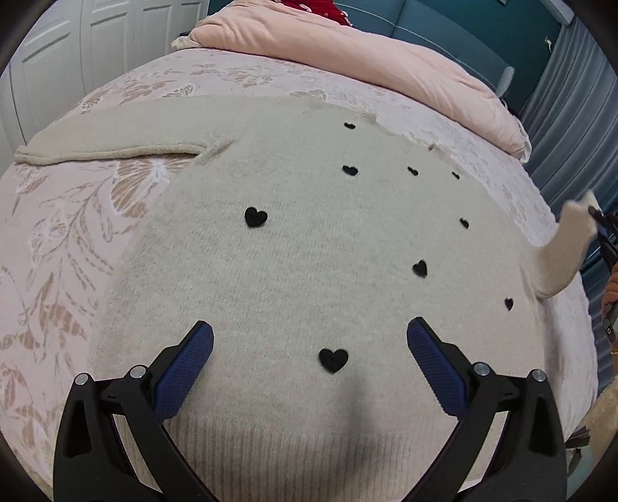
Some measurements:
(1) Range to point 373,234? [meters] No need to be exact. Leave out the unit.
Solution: 0.22
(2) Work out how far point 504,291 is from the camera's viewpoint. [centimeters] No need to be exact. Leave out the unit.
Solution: 23
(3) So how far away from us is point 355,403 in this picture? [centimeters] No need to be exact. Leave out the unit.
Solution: 13
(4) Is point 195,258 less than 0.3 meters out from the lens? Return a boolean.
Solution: True
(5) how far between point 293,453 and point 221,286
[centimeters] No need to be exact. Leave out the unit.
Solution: 12
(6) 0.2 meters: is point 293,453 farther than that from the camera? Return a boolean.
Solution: False
